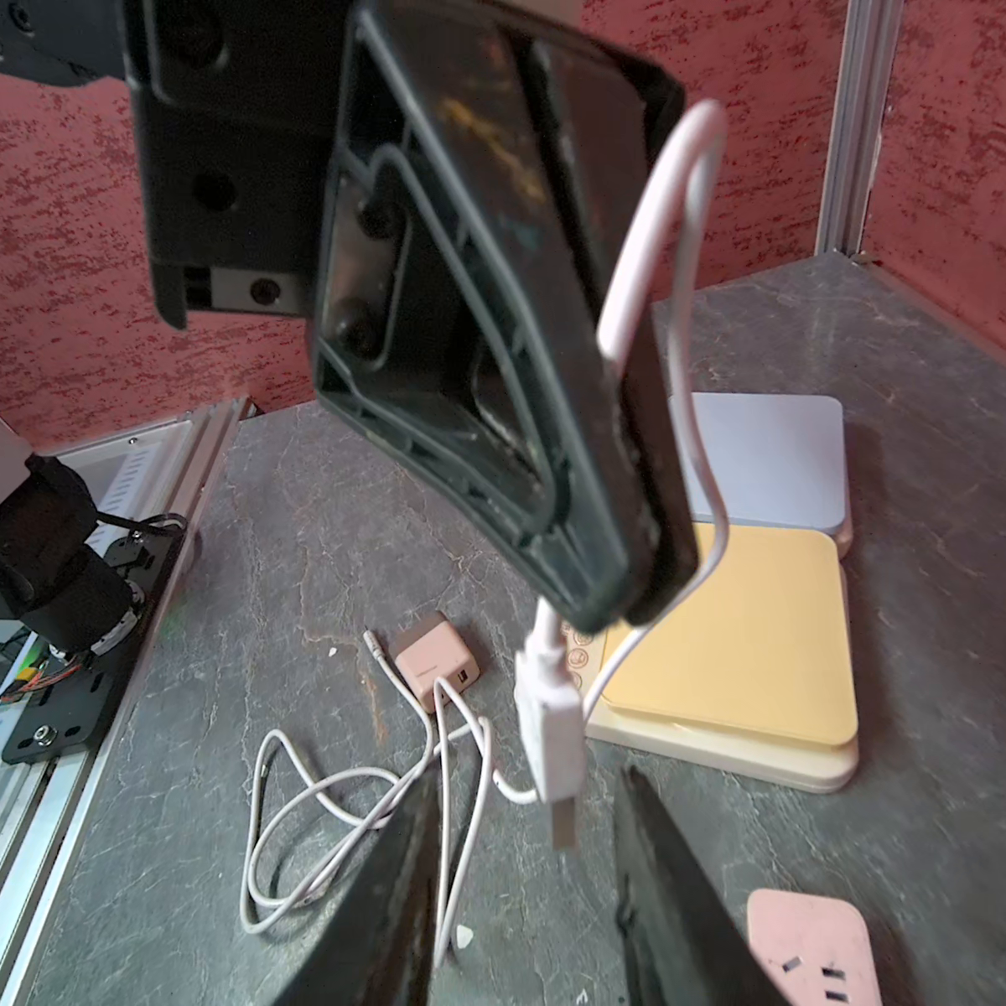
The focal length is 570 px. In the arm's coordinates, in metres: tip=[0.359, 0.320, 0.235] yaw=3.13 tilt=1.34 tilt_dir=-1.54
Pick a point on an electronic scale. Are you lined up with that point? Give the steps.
Electronic scale: at (742, 643)
Where the gripper would land, going straight down: below the picture
Error right in the picture ≈ 0.089 m
Error up in the picture ≈ 0.145 m
Picture right, in the arm's axes = (cos(yaw), sin(yaw)) = (cos(3.13), sin(3.13)) = (-1.000, 0.012)
Picture up, in the arm's axes = (-sin(yaw), cos(yaw)) = (-0.012, -1.000)
Move = error right * picture right + error up * picture up = 0.089 * (-1.000, 0.012) + 0.145 * (-0.012, -1.000) = (-0.091, -0.144) m
Goal = tip + move = (0.359, 0.320) + (-0.091, -0.144) = (0.268, 0.176) m
Distance to move = sqrt((-0.091)^2 + (-0.144)^2) = 0.170 m
Lined up (within 0.02 m)? 0.170 >= 0.02, so no
